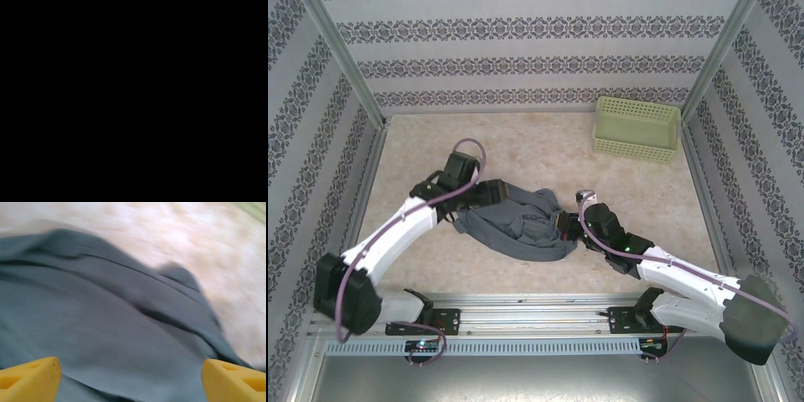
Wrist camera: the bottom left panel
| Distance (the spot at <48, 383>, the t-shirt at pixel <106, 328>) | 14 centimeters |
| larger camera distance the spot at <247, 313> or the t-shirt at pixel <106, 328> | The spot at <247, 313> |
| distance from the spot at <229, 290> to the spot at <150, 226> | 21 centimeters |
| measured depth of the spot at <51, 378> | 8 centimeters |
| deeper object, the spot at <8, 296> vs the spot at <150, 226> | The spot at <150, 226> |
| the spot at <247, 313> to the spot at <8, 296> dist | 44 centimeters |
